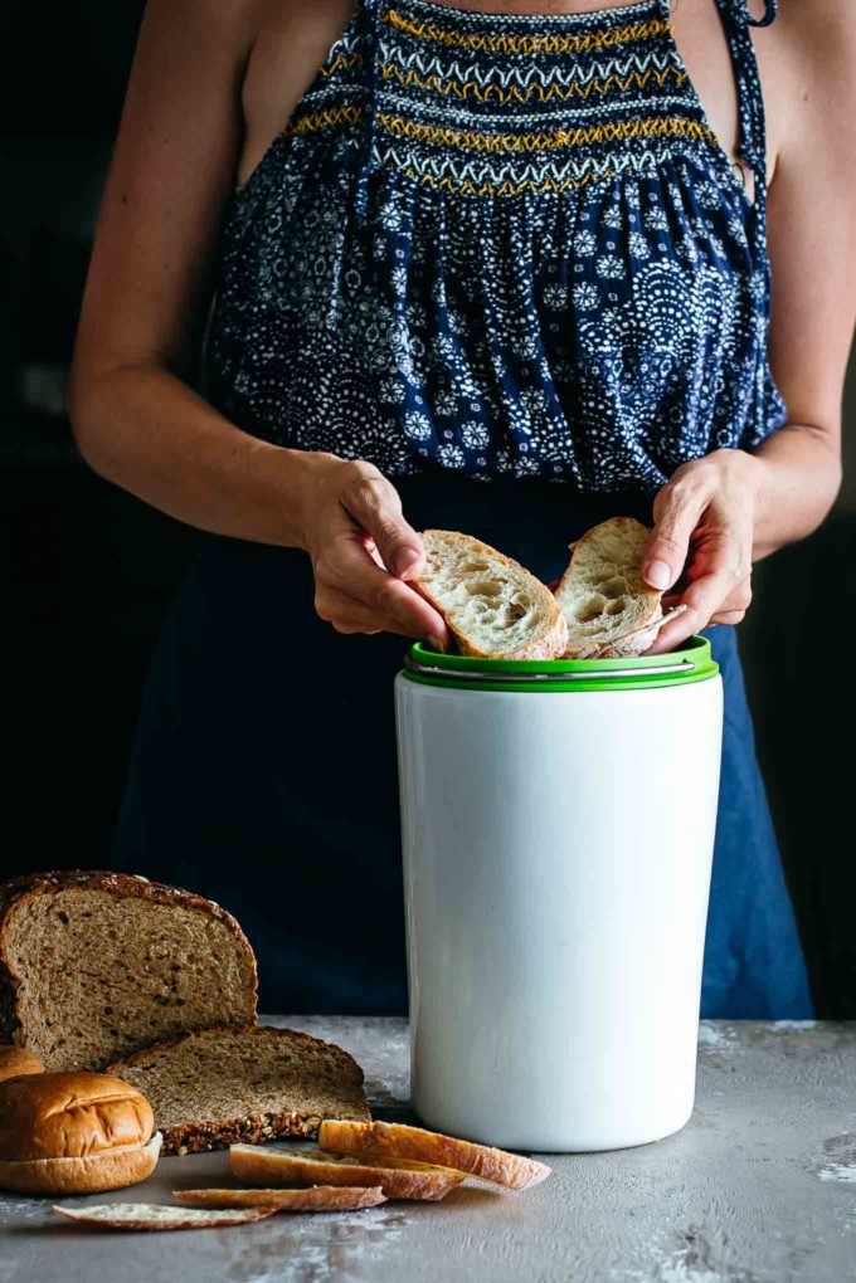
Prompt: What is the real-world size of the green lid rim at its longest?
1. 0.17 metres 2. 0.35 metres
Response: 1

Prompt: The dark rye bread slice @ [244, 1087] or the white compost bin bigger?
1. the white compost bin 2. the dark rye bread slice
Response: 1

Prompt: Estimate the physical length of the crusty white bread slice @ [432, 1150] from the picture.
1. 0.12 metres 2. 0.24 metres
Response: 1

